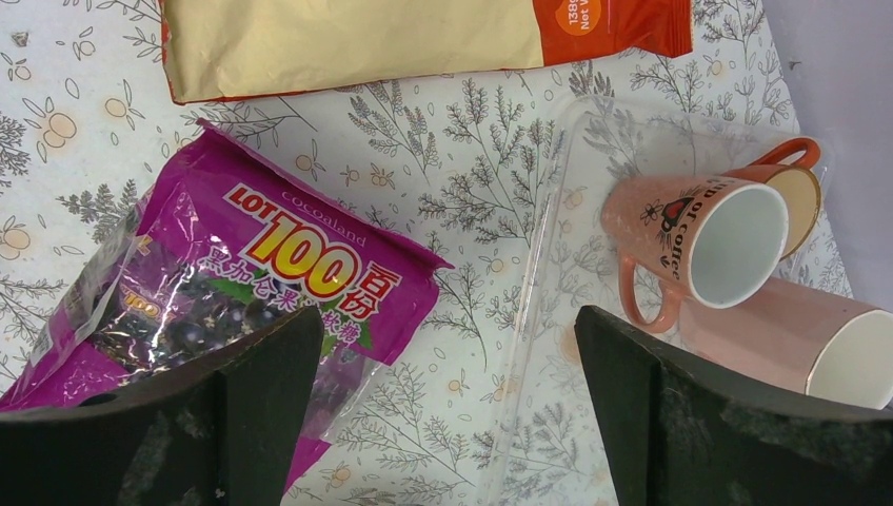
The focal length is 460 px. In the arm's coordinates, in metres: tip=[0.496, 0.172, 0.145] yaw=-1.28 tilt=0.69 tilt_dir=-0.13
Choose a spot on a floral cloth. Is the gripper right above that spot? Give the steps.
Floral cloth: pixel (422, 148)
Where the gripper would land: (399, 258)
Gap right in the picture: about 0.028 m
Gap up in the picture: about 0.050 m
Picture right, in the arm's axes = (cos(yaw), sin(yaw)) = (cos(-1.28), sin(-1.28)) = (0.287, -0.958)
Picture up, in the arm's axes = (-sin(yaw), cos(yaw)) = (0.958, 0.287)
Move = gap right * picture right + gap up * picture up = 0.028 * (0.287, -0.958) + 0.050 * (0.958, 0.287) = (0.056, -0.012) m
Target = tip + move = (0.496, 0.172) + (0.056, -0.012) = (0.552, 0.160) m
Length of the move = sqrt(0.056^2 + (-0.012)^2) = 0.057 m
Lined up (within 0.02 m)? 0.057 >= 0.02, so no
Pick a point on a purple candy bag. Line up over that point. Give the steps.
Purple candy bag: pixel (234, 248)
Where the gripper would land: (399, 258)
Gap right in the picture: about -0.070 m
Gap up in the picture: about 0.015 m
Picture right, in the arm's axes = (cos(yaw), sin(yaw)) = (cos(-1.28), sin(-1.28)) = (0.287, -0.958)
Picture up, in the arm's axes = (-sin(yaw), cos(yaw)) = (0.958, 0.287)
Move = gap right * picture right + gap up * picture up = -0.070 * (0.287, -0.958) + 0.015 * (0.958, 0.287) = (-0.006, 0.071) m
Target = tip + move = (0.496, 0.172) + (-0.006, 0.071) = (0.490, 0.243) m
Length of the move = sqrt((-0.006)^2 + 0.071^2) = 0.071 m
Already lined up (within 0.02 m)? 0.071 >= 0.02, so no
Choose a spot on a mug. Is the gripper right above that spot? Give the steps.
Mug: pixel (696, 226)
Where the gripper would land: (399, 258)
Gap right in the picture: about 0.143 m
Gap up in the picture: about 0.013 m
Picture right, in the arm's axes = (cos(yaw), sin(yaw)) = (cos(-1.28), sin(-1.28)) = (0.287, -0.958)
Picture up, in the arm's axes = (-sin(yaw), cos(yaw)) = (0.958, 0.287)
Move = gap right * picture right + gap up * picture up = 0.143 * (0.287, -0.958) + 0.013 * (0.958, 0.287) = (0.053, -0.133) m
Target = tip + move = (0.496, 0.172) + (0.053, -0.133) = (0.549, 0.039) m
Length of the move = sqrt(0.053^2 + (-0.133)^2) = 0.143 m
Lined up (within 0.02 m)? 0.143 >= 0.02, so no
